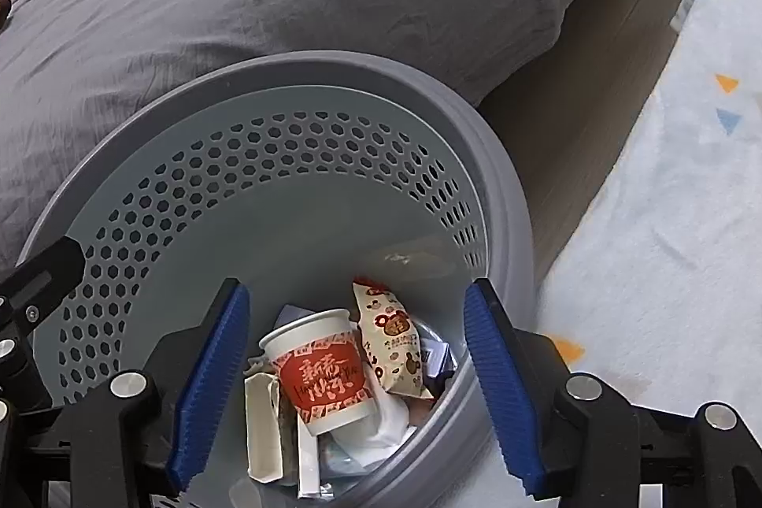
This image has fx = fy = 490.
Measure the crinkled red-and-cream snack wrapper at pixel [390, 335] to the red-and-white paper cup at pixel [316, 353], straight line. About 6.2cm
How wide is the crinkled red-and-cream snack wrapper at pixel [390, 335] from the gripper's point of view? About 4.3cm
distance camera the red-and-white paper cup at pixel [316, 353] About 31.9cm
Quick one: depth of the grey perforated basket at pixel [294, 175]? About 33.0cm
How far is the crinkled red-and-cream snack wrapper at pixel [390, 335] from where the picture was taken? About 35.1cm
